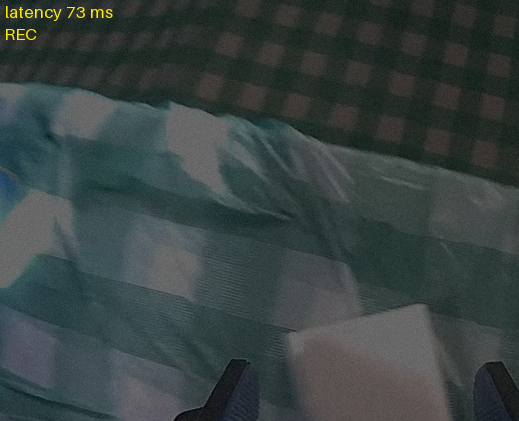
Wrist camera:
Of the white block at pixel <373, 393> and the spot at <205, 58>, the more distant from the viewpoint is the spot at <205, 58>.
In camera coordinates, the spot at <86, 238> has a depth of 20 centimeters.
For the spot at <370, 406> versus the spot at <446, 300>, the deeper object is the spot at <446, 300>.
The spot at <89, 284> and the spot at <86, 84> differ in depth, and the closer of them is the spot at <89, 284>.
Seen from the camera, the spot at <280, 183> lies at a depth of 18 centimeters.
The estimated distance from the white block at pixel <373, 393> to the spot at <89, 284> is 13 centimeters.
